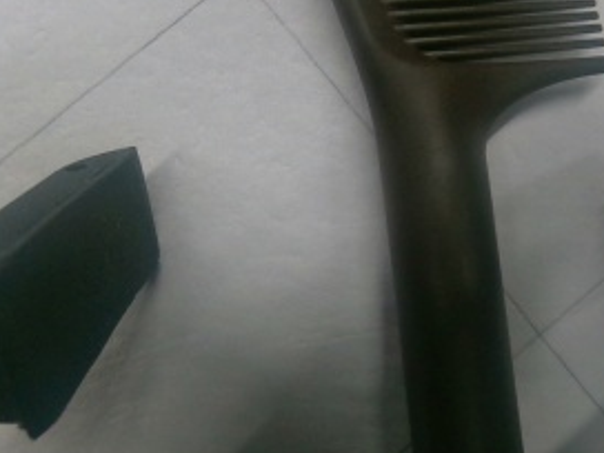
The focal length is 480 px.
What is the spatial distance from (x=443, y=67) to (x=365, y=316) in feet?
0.16

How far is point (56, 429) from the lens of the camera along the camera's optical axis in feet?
0.33

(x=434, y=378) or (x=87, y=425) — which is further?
(x=87, y=425)

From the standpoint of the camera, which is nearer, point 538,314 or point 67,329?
point 67,329

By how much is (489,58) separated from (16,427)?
4.38 inches

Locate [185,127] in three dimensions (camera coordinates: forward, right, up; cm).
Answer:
(9.7, -2.2, 1.9)

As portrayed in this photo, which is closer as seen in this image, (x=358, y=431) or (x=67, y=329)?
(x=67, y=329)

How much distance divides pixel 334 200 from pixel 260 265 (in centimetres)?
1.9

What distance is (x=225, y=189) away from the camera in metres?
0.10

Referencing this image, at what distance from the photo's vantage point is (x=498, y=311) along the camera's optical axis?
0.08m

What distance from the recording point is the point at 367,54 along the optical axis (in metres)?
0.08

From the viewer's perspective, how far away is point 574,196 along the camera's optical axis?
0.09 meters

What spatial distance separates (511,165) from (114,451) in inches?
3.76

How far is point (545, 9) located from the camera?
85mm

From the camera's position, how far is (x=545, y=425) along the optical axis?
0.09 meters

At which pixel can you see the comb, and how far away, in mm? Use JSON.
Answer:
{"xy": [440, 167], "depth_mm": 79}

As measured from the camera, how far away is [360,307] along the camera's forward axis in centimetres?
9.4

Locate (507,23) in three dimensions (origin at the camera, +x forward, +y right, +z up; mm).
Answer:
(84, 38, 38)
